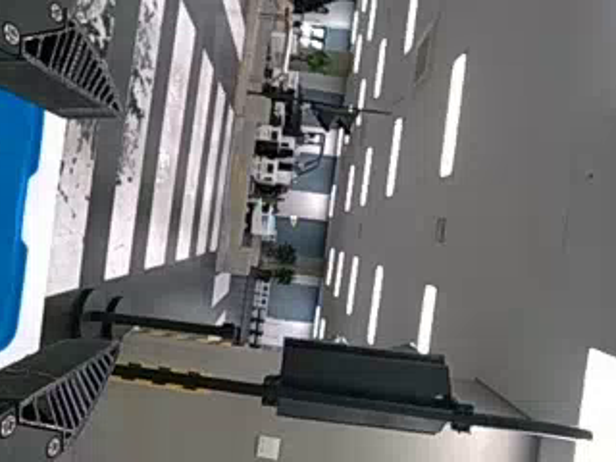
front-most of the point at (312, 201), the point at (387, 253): the point at (387, 253)
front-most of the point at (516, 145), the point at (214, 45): the point at (516, 145)
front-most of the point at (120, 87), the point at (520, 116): the point at (120, 87)
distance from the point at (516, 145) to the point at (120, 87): 2.83 m
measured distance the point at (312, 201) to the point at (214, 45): 9.38 m
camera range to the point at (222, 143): 5.93 m
